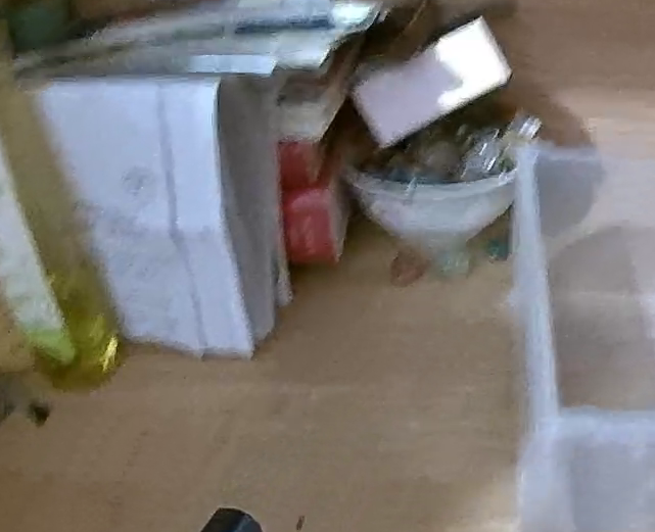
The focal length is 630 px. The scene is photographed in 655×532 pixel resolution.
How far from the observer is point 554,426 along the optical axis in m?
0.144

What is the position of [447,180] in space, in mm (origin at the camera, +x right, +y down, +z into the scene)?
(57, -42, 302)

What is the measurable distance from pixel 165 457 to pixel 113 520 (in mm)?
36

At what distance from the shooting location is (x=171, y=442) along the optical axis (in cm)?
26.1

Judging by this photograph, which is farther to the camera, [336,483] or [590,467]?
[336,483]

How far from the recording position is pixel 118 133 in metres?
0.242

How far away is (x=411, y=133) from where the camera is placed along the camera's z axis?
30.9 cm

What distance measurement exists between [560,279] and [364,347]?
10.5 cm

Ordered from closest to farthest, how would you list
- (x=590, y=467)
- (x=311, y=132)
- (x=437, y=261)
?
(x=590, y=467) → (x=311, y=132) → (x=437, y=261)

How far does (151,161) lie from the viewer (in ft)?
0.803

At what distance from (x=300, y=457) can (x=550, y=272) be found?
6.07 inches

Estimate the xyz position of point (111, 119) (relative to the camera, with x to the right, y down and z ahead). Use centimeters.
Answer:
(-8.9, -5.9, 23.9)

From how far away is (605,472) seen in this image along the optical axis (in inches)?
6.01

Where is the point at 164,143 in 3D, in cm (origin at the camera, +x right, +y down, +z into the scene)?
(-6.6, -4.8, 23.8)

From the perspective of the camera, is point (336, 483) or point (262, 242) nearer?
point (336, 483)

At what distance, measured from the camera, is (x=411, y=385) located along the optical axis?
266 millimetres

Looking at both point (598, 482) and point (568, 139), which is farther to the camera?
point (568, 139)

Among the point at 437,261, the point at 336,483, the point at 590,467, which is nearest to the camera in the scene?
the point at 590,467

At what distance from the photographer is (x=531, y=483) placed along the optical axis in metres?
0.164

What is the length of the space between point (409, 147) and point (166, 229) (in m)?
0.130

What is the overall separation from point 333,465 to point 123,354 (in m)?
0.135

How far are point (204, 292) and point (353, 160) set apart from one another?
0.103 metres

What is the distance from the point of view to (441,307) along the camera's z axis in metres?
0.306
